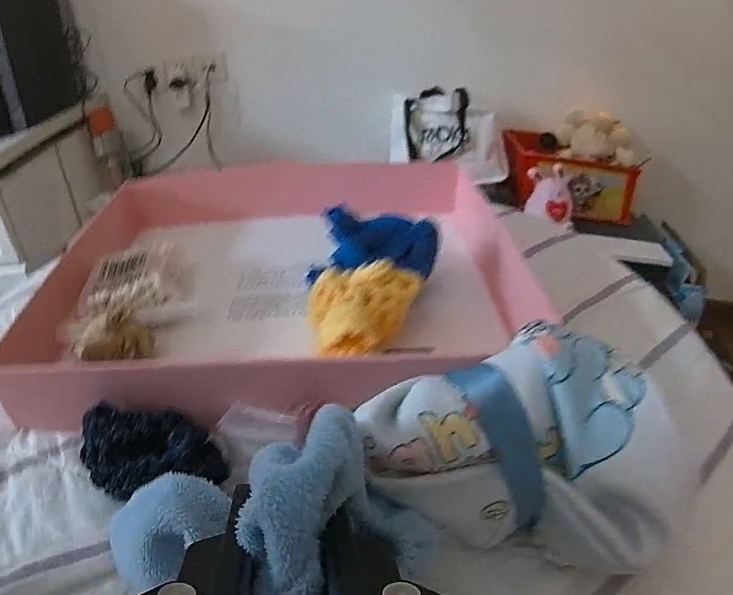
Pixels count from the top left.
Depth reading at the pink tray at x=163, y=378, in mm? 208
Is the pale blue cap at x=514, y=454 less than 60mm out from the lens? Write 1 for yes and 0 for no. 0
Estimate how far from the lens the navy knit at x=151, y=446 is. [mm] 193
